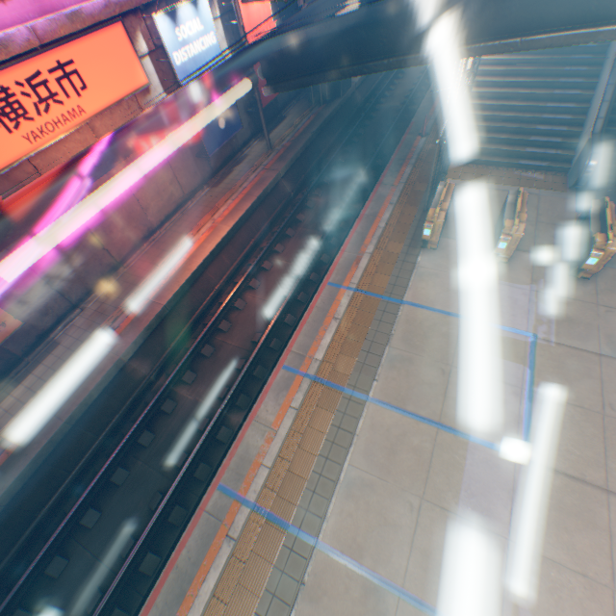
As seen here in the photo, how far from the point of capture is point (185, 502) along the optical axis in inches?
299

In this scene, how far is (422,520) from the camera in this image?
577cm

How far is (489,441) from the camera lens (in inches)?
252

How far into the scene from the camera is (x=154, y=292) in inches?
410

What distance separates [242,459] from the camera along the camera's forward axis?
687 cm

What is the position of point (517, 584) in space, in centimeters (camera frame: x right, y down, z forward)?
(346, 458, 510)

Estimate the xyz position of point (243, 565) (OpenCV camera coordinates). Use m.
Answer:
(-1.21, 4.79, 5.73)

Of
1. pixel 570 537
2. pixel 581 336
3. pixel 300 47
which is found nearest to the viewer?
pixel 300 47

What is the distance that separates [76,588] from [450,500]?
8.38m

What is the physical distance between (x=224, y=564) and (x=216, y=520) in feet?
2.47

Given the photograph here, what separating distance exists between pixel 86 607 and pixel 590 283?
1442 cm

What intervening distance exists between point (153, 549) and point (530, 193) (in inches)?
602

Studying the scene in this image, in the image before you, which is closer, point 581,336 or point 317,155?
point 581,336

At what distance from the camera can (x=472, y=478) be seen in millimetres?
6051

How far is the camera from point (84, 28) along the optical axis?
8.23 meters

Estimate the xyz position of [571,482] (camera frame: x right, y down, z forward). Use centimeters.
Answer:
(496, 329, 581)

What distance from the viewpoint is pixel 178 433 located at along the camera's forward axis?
8.66 metres

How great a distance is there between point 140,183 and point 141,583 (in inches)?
456

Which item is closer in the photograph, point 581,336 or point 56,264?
point 581,336

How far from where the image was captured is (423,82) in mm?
20281

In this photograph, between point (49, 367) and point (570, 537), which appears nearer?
point (570, 537)

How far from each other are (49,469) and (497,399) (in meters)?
11.1

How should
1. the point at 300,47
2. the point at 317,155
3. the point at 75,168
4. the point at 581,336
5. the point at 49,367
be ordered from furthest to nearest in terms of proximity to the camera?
the point at 317,155 > the point at 49,367 > the point at 581,336 > the point at 300,47 > the point at 75,168
